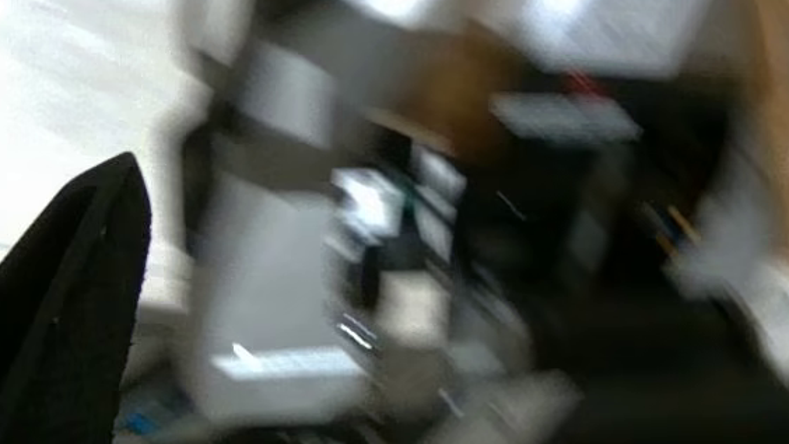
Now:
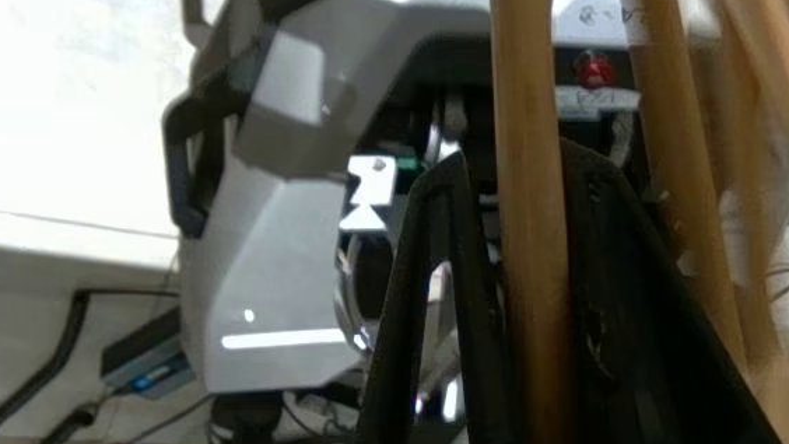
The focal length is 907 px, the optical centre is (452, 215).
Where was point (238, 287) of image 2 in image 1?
[234, 307]
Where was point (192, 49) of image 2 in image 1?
[197, 84]
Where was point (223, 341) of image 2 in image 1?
[220, 365]
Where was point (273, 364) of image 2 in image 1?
[270, 390]
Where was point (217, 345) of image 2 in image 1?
[215, 369]
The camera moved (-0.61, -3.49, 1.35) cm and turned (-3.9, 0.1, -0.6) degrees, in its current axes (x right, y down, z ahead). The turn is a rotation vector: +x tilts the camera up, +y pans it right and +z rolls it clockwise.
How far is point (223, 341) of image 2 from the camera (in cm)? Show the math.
Same point in image 1: (220, 365)
Lens distortion: small
Corrected for the turn = (220, 365) rotated by (3.9, -0.1, 0.6) degrees = (219, 300)
Disparity in y = 300 − 341 = -41 px
Pixels from centre = 300 − 215 = 85 px
Depth = (focal length × move down − pixels from centre × move ahead) / disparity = (907 × (-3.49) − 85 × 1.35) / (-41) = (-3165.43 − 114.75) / (-41) = -3280.18 / (-41) = 80.0 cm
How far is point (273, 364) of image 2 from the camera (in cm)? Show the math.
Same point in image 1: (270, 390)
Lens distortion: small
Corrected for the turn = (270, 390) rotated by (3.9, -0.1, 0.6) degrees = (269, 325)
Disparity in y = 325 − 364 = -39 px
Pixels from centre = 325 − 215 = 110 px
Depth = (focal length × move down − pixels from centre × move ahead) / disparity = (907 × (-3.49) − 110 × 1.35) / (-39) = (-3165.43 − 148.5) / (-39) = -3313.93 / (-39) = 85.0 cm
